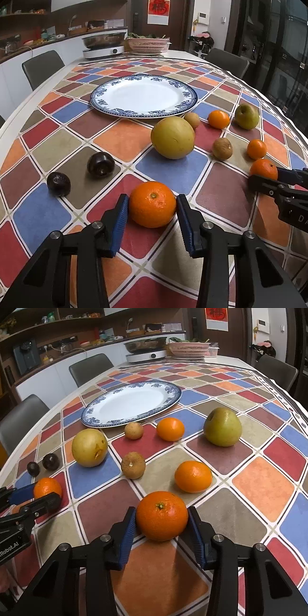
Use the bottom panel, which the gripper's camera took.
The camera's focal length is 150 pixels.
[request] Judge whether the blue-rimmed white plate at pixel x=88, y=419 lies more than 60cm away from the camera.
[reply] nope
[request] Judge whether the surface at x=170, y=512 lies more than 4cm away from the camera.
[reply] yep
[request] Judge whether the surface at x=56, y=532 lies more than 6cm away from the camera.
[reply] yep
